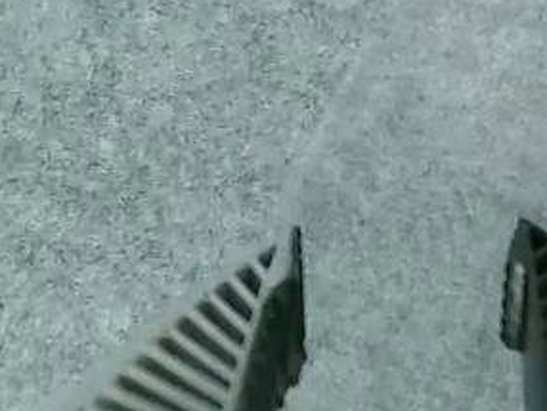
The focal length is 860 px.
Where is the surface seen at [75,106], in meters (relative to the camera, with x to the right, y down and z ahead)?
(-0.066, -0.033, 0.296)

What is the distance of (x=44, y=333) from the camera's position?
28.5cm

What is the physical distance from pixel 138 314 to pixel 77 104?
73mm

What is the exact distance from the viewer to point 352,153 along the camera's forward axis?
0.276m

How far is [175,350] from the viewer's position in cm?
10.6

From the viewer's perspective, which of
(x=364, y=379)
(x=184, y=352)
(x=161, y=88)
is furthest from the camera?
(x=161, y=88)

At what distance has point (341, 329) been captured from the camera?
26.8 centimetres

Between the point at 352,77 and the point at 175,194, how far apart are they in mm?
69

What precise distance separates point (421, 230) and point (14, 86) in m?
0.145

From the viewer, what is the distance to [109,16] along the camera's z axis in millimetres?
299

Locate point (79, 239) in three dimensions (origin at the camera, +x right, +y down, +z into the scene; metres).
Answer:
(-0.061, 0.010, 0.288)

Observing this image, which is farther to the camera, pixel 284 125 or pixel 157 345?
pixel 284 125

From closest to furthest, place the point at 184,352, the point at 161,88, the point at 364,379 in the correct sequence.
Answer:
the point at 184,352, the point at 364,379, the point at 161,88

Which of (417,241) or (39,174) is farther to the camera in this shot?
(39,174)

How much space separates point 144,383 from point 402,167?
0.601 feet

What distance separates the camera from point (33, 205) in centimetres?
29.3

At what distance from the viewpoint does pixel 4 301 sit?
0.289m

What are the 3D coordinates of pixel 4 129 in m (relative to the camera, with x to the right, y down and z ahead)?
(-0.089, -0.026, 0.299)

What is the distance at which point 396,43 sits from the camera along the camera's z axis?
0.279m

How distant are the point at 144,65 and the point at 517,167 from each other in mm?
128

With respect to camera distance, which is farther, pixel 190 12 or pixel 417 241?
pixel 190 12

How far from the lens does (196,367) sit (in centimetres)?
10.3

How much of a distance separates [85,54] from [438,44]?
4.70 inches
